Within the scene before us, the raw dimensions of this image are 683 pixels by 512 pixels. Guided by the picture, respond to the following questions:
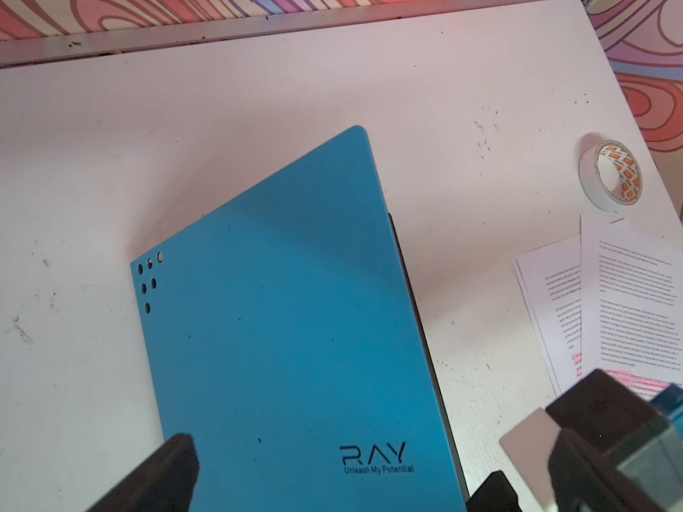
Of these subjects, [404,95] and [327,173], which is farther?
[404,95]

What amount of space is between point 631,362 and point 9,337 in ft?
2.152

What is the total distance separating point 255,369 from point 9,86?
32.3cm

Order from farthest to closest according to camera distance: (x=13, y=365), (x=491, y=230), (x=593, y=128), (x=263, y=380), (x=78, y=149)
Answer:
1. (x=593, y=128)
2. (x=491, y=230)
3. (x=78, y=149)
4. (x=13, y=365)
5. (x=263, y=380)

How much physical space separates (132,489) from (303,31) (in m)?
0.444

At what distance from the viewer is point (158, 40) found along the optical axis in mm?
376

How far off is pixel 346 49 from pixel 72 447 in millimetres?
440

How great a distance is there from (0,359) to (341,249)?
293 mm

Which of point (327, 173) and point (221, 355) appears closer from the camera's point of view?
point (327, 173)

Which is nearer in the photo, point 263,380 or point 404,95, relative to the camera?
point 263,380

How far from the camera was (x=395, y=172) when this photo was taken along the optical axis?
1.331ft

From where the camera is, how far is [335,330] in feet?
0.560

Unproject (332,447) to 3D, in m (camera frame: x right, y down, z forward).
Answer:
(-0.004, 0.088, 0.178)

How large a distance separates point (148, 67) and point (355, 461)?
1.224 feet

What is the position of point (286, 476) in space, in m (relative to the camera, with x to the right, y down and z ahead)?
(-0.030, 0.114, 0.202)

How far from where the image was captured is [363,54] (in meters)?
0.426

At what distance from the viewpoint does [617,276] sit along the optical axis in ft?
1.529

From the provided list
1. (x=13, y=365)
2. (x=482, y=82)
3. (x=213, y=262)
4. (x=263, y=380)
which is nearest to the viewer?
(x=263, y=380)

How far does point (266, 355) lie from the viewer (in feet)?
0.680

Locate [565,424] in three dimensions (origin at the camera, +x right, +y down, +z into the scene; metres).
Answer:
(0.111, 0.077, 0.168)

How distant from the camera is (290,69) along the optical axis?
1.302 ft

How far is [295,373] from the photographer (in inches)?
7.57

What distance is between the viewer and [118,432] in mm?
296
